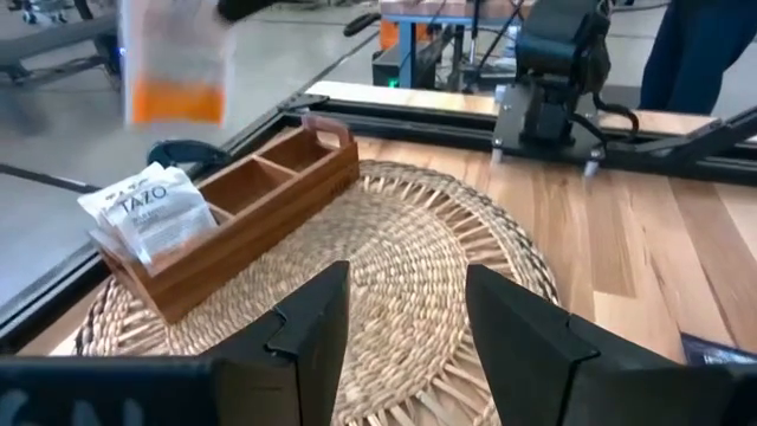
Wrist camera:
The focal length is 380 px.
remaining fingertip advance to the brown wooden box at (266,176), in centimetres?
28.5 cm.
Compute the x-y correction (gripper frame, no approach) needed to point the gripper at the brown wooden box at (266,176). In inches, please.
Left: 5.0 in; down: 1.6 in.
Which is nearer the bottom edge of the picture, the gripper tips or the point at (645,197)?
The gripper tips.
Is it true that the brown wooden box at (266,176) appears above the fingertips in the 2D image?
Yes.
